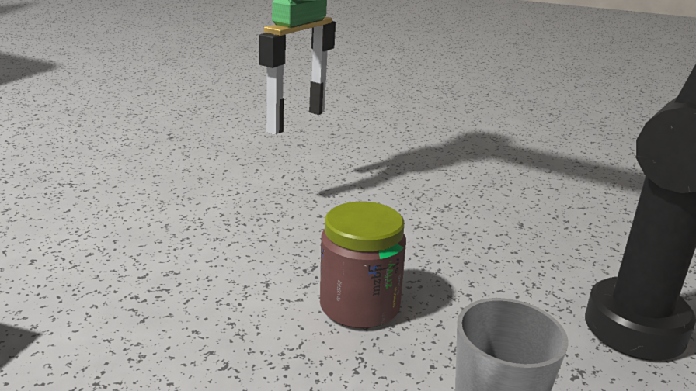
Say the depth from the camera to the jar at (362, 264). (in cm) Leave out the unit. 51.5
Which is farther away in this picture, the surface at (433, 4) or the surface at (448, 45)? surface at (433, 4)
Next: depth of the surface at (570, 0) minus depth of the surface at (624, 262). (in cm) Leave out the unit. 208.8
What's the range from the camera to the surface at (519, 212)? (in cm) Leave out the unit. 77.9
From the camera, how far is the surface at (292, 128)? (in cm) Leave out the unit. 104.1
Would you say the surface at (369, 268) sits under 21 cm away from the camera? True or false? false
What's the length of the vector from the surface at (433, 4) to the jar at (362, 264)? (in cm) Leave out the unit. 218.5
